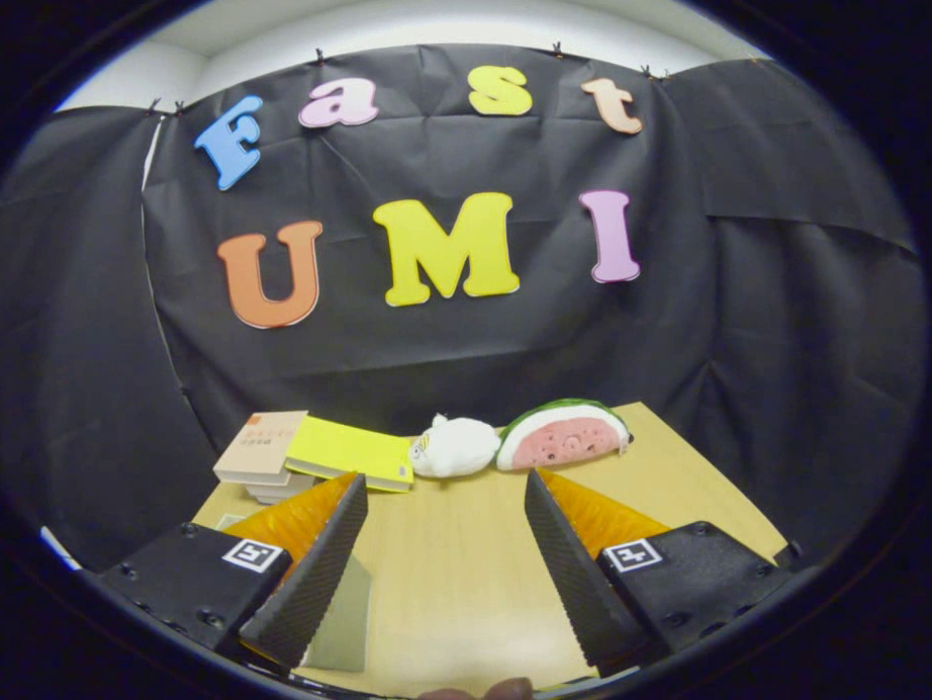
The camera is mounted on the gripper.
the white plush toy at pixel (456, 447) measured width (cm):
17
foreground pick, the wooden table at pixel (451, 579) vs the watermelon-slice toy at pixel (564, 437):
wooden table
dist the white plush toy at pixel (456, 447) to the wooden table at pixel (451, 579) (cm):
30
